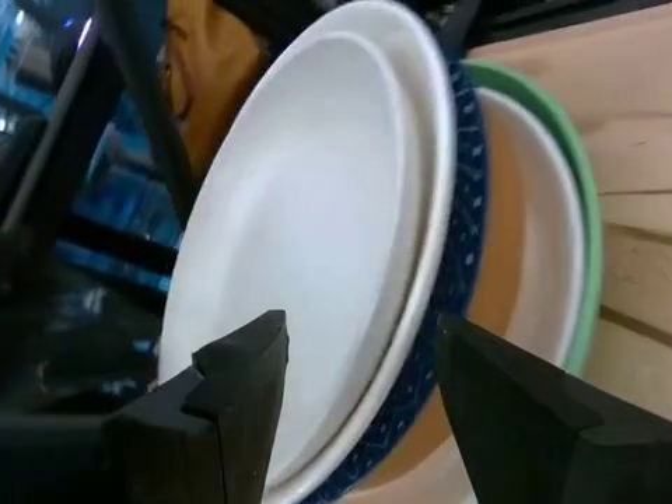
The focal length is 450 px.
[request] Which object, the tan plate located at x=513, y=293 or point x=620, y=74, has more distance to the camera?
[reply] I'd go with point x=620, y=74.
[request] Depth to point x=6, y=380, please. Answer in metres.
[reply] Approximately 0.192m.
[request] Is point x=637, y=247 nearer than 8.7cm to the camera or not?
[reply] No.
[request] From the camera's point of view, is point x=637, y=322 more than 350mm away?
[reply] No.
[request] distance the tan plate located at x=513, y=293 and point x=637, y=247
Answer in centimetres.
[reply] 5.1cm or so.
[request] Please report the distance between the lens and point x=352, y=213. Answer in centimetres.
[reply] Roughly 18.2cm.
